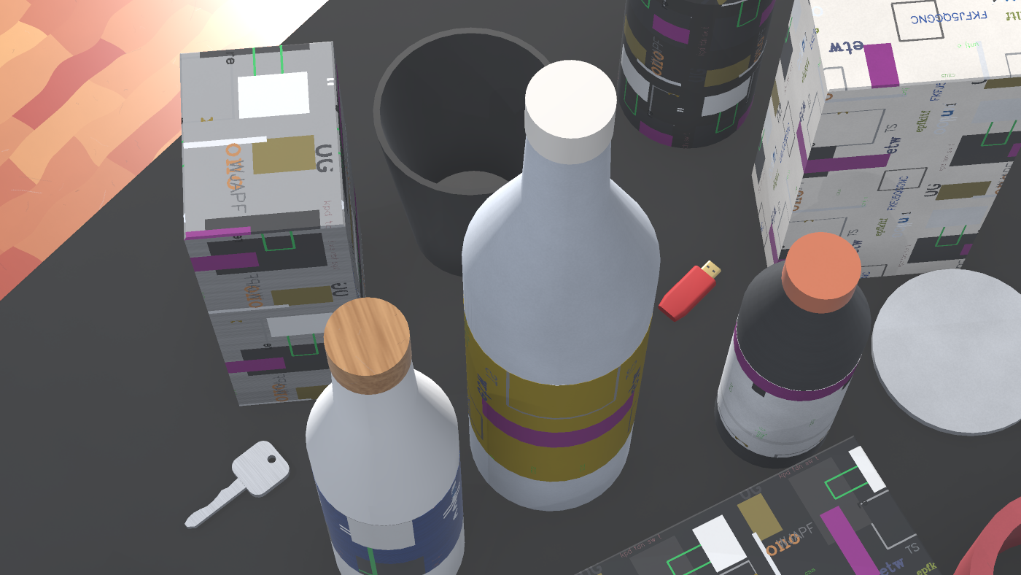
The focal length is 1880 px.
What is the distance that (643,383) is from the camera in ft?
2.940

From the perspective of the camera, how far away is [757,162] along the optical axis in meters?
0.926

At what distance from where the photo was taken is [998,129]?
798 mm

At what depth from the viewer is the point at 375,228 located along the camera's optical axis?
93.2cm

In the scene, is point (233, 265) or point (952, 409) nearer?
point (233, 265)

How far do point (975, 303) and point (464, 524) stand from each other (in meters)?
0.271

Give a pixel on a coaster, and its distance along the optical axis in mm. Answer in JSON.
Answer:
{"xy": [952, 351], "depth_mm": 900}

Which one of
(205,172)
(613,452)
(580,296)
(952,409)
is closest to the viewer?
(580,296)

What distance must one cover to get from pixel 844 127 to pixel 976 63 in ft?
0.194

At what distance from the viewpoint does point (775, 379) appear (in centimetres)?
79.0

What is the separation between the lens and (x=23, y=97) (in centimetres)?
174.1

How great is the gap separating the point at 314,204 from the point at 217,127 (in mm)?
54

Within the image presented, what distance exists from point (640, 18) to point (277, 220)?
0.224 metres

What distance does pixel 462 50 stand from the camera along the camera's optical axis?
86.3cm

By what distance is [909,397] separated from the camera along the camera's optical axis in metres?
0.889

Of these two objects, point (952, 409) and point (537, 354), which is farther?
point (952, 409)

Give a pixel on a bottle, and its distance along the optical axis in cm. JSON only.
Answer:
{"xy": [385, 451], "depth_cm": 70.1}

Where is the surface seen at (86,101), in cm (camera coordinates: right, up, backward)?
(-39.3, 17.2, -173.9)

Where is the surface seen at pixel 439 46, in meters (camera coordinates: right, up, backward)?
(-0.032, 0.110, -0.857)
